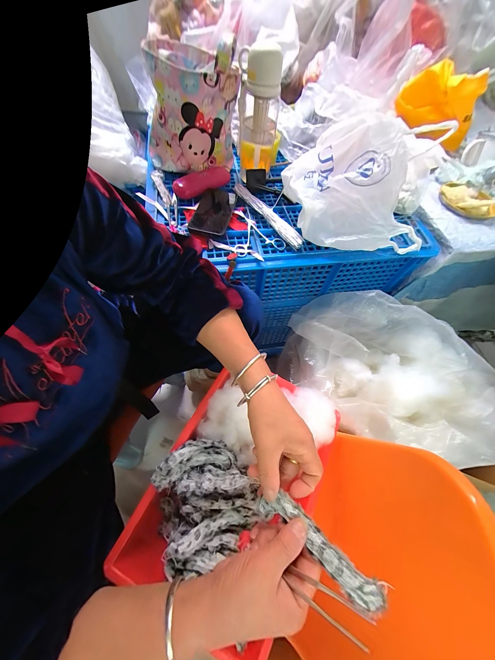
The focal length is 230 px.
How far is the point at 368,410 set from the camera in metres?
0.504

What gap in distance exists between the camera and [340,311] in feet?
1.706

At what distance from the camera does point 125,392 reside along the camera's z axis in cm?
41.9

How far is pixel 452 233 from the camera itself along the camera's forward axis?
54.1cm

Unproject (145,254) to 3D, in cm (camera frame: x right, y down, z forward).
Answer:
(-13.3, -9.9, 29.5)

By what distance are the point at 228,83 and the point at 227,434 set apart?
2.272ft

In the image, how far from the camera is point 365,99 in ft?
1.333

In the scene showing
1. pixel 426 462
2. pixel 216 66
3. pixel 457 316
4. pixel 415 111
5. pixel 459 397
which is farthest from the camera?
pixel 457 316

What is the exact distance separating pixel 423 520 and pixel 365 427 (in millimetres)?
244

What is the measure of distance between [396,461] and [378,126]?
1.822ft

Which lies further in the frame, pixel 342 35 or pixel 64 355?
pixel 342 35

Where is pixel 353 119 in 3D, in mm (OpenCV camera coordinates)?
(211, -419, 449)

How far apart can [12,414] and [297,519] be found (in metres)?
0.312

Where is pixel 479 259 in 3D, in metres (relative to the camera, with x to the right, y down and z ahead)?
(0.552, -0.167, 0.536)

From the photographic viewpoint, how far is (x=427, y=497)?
0.272m

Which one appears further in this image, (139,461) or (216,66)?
(139,461)

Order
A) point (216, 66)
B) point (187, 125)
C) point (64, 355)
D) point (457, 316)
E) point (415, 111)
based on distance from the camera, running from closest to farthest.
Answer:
point (64, 355), point (216, 66), point (187, 125), point (415, 111), point (457, 316)

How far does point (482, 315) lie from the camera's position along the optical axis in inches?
32.87

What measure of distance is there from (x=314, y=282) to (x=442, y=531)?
46.2cm

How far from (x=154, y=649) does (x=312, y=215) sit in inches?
23.99

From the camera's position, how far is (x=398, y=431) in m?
0.475

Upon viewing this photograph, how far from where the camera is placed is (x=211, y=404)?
41.2 centimetres

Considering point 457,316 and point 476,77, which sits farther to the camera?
point 457,316
